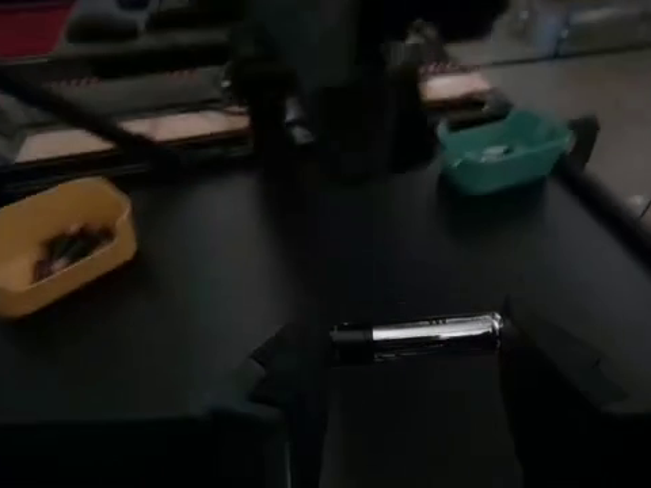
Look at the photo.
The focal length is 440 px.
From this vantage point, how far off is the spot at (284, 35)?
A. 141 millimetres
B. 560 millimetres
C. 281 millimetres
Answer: A
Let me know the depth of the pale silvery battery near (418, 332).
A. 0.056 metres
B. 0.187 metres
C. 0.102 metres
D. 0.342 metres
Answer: C
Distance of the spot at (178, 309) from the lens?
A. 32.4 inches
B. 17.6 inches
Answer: B
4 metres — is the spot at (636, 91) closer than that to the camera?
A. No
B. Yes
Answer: B
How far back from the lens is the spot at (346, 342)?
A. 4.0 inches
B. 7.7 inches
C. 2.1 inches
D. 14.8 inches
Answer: A
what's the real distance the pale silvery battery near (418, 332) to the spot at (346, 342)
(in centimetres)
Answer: 1.7 centimetres.
